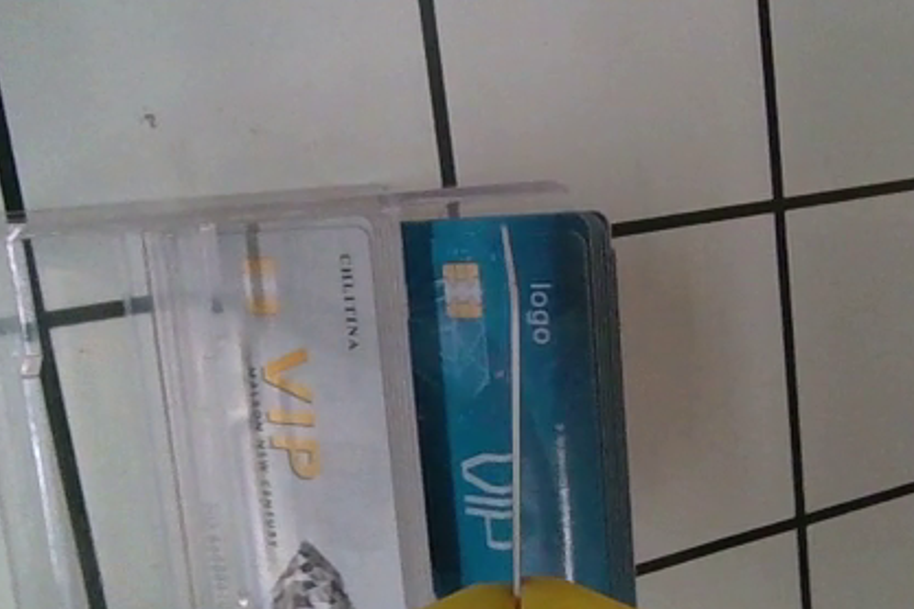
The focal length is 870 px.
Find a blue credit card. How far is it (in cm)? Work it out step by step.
Location: (467, 345)
Edges: (420, 418), (619, 404)
Span in the image = √((619 - 420)² + (418 - 404)²) = 199 px
Physical span ≈ 3.8 cm
Distance from the camera = focal length · physical span / span in the image = 870 · 3.8 / 199 = 16.6 cm
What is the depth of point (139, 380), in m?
0.200
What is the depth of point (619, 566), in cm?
16.8
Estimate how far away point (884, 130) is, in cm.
26.5
